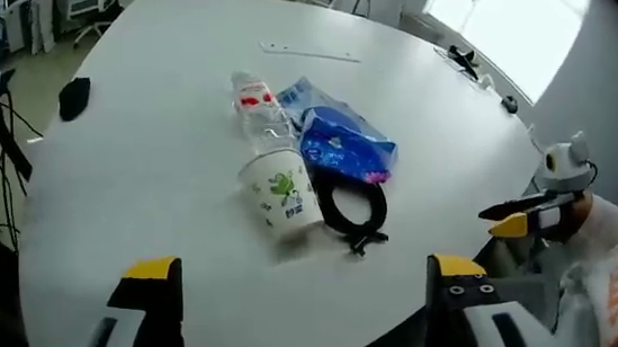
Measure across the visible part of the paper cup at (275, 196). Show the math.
Real size ~ 6.1 cm
Opposite edges: (254, 207), (310, 181)
Apparent size = sqrt((310 - 254)**2 + (207 - 181)**2) = 62 px
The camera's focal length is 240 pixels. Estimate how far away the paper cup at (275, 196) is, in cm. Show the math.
Distance from the camera = focal length * real size / apparent size = 240 * 6.1 / 62 = 23.6 cm
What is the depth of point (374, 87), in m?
0.55
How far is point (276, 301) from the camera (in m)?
0.20
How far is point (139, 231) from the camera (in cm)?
19.4
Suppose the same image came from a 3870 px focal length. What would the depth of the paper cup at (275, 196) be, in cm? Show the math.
Distance from the camera = focal length * real size / apparent size = 3870 * 6.1 / 62 = 380.8 cm
